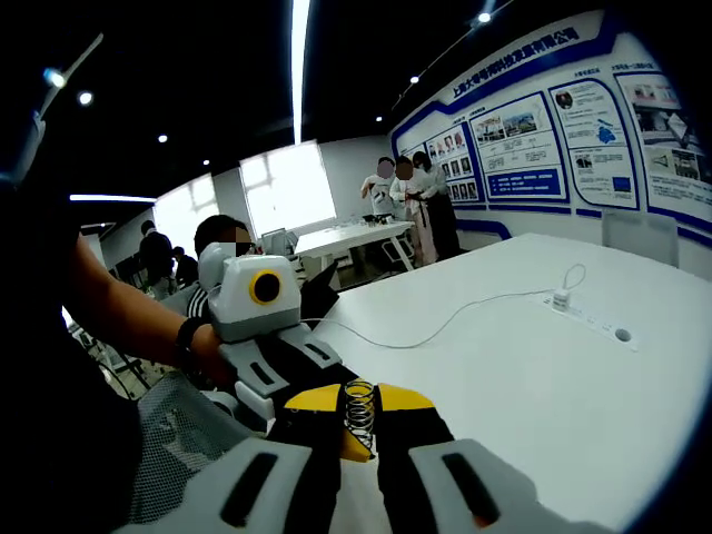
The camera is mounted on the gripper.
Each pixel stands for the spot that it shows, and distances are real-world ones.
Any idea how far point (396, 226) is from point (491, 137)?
1.60 m
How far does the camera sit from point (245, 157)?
4.05 m
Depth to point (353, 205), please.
4.68 m
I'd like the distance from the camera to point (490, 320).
0.42 m
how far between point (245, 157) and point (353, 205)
2.57 m
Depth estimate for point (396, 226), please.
2.22 m
